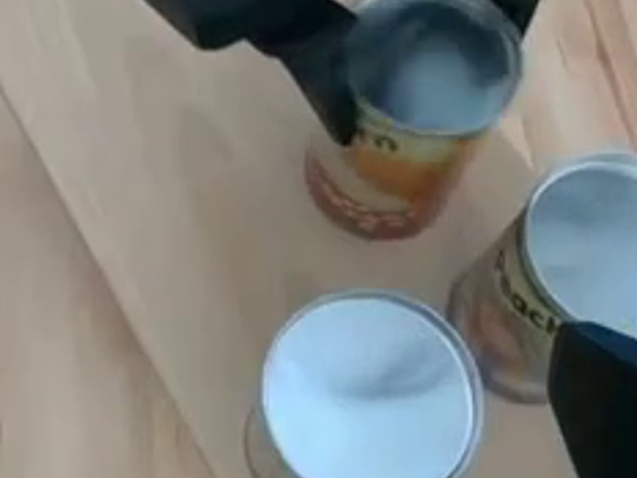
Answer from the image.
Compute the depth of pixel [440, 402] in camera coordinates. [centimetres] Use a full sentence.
The camera is separated from pixel [440, 402] by 28.9 cm.
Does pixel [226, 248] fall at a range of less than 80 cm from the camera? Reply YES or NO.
YES.
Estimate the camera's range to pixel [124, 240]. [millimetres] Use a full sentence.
The depth of pixel [124, 240] is 392 mm.
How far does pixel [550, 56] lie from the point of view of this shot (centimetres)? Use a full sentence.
The depth of pixel [550, 56] is 64.5 cm.
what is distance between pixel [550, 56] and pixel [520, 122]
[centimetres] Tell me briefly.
Straight-line distance, pixel [550, 56] to pixel [520, 122]: 6.1 cm.
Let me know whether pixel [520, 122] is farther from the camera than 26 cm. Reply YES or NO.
YES.
